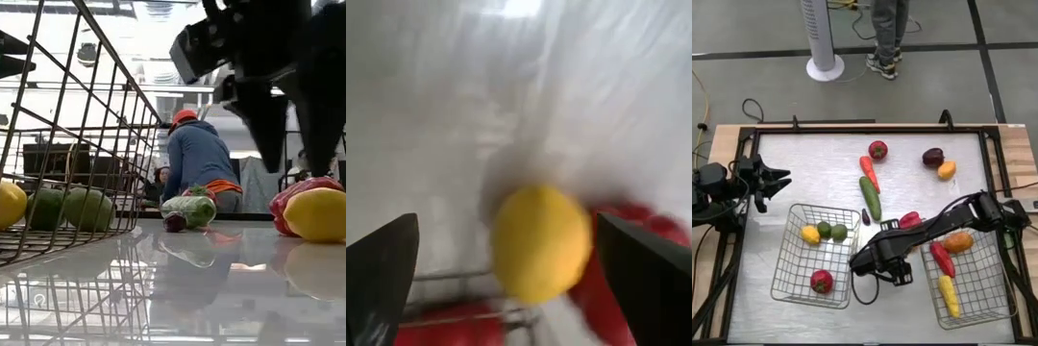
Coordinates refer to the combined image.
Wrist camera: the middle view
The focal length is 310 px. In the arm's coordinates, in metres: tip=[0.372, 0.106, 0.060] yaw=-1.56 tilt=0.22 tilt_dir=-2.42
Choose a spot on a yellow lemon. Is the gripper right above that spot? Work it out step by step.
Yellow lemon: at (540, 244)
Going straight down, the gripper lands at: (476, 146)
Error right in the picture ≈ 0.026 m
Error up in the picture ≈ -0.036 m
Picture right, in the arm's axes = (cos(yaw), sin(yaw)) = (cos(-1.56), sin(-1.56)) = (0.011, -1.000)
Picture up, in the arm's axes = (-sin(yaw), cos(yaw)) = (1.000, 0.011)
Move = error right · picture right + error up · picture up = 0.026 · (0.011, -1.000) + (-0.036) · (1.000, 0.011) = (-0.036, -0.026) m
Target = tip + move = (0.372, 0.106) + (-0.036, -0.026) = (0.336, 0.080) m
Distance to move = √((-0.036)² + (-0.026)²) = 0.044 m
Lined up (within 0.02 m)? 0.044 ≥ 0.02, so no
